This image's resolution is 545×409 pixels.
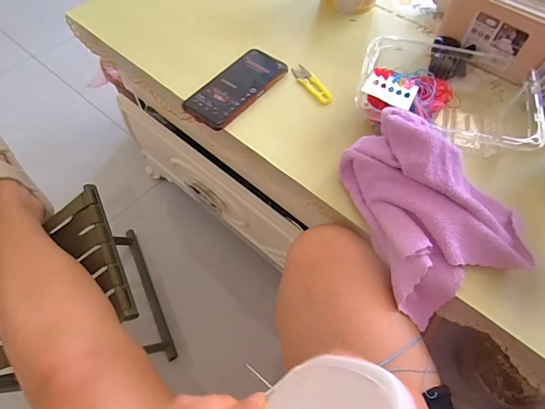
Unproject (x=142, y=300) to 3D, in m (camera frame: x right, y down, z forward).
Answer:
(-0.339, 0.249, 0.967)

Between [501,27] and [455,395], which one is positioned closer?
[501,27]

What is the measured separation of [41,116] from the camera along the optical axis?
1.328 m

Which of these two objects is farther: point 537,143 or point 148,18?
point 148,18

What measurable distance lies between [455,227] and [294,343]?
221 mm

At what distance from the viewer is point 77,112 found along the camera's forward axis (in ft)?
4.348

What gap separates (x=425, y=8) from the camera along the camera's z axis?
0.673 metres

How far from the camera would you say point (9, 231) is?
0.650 m

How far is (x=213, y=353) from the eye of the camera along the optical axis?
3.579ft

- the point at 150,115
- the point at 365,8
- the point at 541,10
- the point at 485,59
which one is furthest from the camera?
the point at 150,115

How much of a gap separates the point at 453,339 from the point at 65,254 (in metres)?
0.719

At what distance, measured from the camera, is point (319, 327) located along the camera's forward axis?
401 mm

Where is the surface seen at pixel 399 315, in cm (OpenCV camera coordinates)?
(13.7, 11.9, 40.0)

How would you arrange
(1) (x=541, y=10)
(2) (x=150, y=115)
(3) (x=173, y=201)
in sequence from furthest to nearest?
(3) (x=173, y=201) → (2) (x=150, y=115) → (1) (x=541, y=10)

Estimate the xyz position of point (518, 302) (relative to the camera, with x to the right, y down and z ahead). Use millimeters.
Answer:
(257, 103, 388)

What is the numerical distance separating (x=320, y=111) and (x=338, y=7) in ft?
0.810

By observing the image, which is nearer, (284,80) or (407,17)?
(284,80)

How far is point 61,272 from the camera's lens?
0.609 m

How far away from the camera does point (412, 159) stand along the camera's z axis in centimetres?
40.1

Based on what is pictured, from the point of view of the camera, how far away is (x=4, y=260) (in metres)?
0.609

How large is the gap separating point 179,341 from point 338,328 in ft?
2.669

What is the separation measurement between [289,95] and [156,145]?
399 mm

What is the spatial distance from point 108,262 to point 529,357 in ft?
2.041
